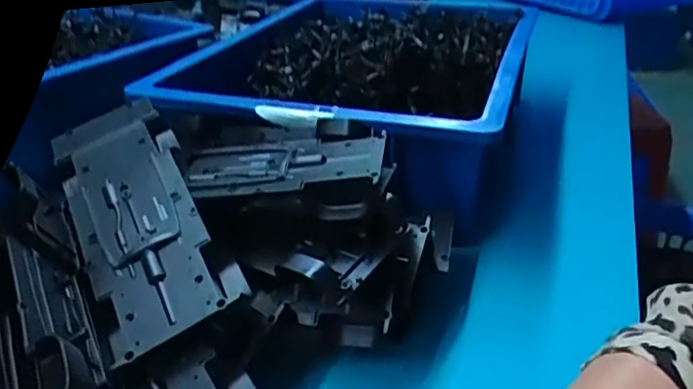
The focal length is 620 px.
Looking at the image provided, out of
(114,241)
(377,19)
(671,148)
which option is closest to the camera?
(114,241)

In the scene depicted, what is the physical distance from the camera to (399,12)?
79.5 centimetres

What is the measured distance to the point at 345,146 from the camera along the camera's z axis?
15.75 inches

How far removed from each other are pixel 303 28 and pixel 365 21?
0.079m

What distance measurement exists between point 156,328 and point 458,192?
0.274 metres

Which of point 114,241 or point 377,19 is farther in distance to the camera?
point 377,19

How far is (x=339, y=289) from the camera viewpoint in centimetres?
33.6

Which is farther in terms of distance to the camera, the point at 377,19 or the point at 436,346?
the point at 377,19

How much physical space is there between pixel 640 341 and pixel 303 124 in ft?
0.920

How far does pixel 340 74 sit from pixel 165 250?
394mm

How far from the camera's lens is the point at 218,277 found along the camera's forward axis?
34.9 centimetres

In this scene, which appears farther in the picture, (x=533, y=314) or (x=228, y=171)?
(x=533, y=314)

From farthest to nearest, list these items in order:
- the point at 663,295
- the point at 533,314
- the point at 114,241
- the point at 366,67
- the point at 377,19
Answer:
the point at 533,314 > the point at 377,19 > the point at 366,67 > the point at 114,241 > the point at 663,295

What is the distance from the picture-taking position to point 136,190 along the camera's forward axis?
382mm

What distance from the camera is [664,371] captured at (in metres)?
0.269

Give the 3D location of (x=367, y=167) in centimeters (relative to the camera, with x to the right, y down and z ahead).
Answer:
(1.2, -1.6, 37.0)

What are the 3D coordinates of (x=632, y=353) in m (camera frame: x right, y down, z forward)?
(0.132, 0.073, 0.285)

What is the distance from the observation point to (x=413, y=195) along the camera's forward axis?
19.92 inches

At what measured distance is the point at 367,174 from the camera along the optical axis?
14.25 inches

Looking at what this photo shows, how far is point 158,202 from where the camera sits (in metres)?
0.372

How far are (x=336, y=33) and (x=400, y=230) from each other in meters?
0.424

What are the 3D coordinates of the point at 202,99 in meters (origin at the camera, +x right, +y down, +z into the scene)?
(-0.117, -0.078, 0.506)

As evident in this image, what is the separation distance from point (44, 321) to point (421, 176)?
29.3 cm
